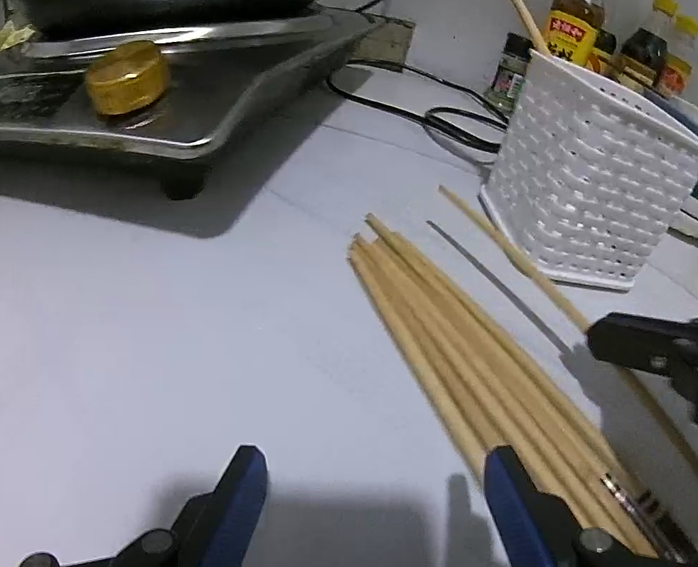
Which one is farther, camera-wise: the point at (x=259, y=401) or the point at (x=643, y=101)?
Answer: The point at (x=643, y=101).
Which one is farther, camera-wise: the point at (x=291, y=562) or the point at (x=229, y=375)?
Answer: The point at (x=229, y=375).
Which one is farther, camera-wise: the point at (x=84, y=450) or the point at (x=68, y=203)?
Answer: The point at (x=68, y=203).
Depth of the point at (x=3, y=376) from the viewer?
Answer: Roughly 14.1 cm.
